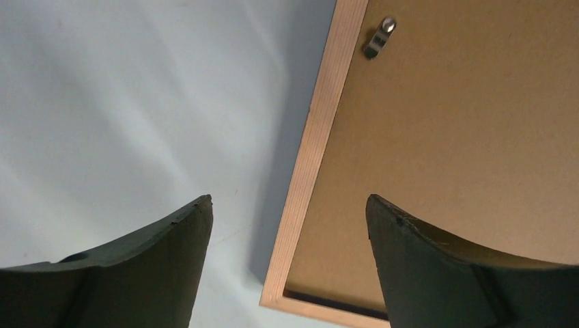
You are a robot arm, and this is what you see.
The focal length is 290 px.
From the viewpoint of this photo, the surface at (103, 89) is 18.8cm away.
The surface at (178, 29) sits 17.0cm from the camera.
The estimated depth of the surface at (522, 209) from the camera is 19.2cm.
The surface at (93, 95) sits 19.0cm from the camera.
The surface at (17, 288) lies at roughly 4.6cm from the camera.
